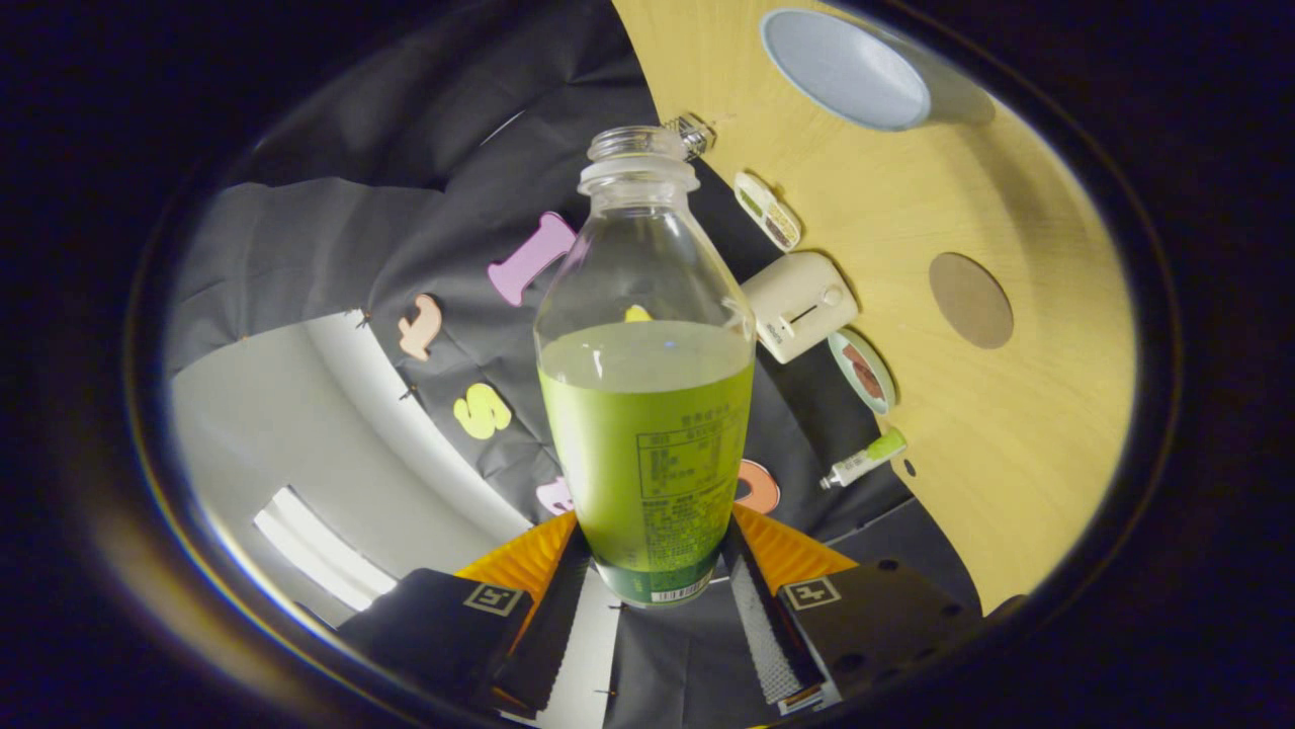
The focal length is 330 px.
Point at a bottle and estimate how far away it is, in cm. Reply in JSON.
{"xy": [644, 322], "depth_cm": 7.5}
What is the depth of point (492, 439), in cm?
101.4
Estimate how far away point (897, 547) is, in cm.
62.9
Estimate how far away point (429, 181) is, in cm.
60.5
